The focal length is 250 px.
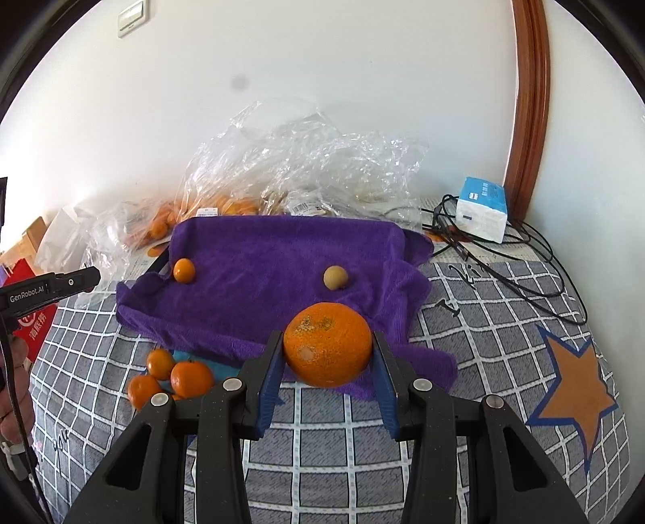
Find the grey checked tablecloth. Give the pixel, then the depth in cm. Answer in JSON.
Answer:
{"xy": [322, 451], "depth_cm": 16.0}

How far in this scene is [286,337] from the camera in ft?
0.350

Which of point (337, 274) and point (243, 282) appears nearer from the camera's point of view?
point (337, 274)

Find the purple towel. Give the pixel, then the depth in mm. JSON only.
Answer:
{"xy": [274, 274], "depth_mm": 305}

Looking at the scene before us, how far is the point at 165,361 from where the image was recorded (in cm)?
19.7

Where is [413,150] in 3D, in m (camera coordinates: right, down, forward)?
(0.141, -0.204, 0.353)

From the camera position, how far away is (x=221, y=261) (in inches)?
13.01

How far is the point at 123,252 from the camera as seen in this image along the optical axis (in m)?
0.290

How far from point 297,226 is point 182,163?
1.042 feet

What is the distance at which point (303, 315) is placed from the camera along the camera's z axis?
11.1 cm

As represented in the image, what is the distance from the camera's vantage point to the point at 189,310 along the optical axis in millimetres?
267

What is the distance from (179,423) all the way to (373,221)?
1.014ft

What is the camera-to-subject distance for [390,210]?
1.274 feet

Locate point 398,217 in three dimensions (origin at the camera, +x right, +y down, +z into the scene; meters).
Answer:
(0.111, -0.088, 0.370)

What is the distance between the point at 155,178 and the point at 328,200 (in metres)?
0.410

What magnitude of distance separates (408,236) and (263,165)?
0.902ft

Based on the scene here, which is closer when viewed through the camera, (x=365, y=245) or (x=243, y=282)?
(x=243, y=282)

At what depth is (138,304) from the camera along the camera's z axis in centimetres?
25.2

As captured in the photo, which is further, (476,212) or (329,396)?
(476,212)

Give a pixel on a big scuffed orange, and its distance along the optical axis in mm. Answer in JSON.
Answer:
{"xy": [327, 343], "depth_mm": 99}
